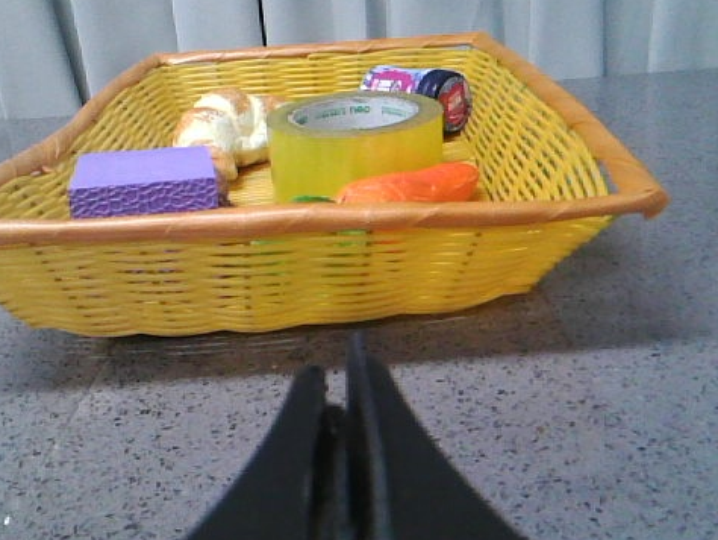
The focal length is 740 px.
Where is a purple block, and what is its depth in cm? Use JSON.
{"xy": [144, 182], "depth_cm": 30.9}
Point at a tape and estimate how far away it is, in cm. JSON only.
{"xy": [356, 144], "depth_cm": 41.6}
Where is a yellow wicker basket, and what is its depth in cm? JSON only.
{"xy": [274, 266], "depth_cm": 28.0}
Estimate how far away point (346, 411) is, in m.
0.098
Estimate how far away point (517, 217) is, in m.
0.267
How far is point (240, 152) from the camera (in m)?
0.519
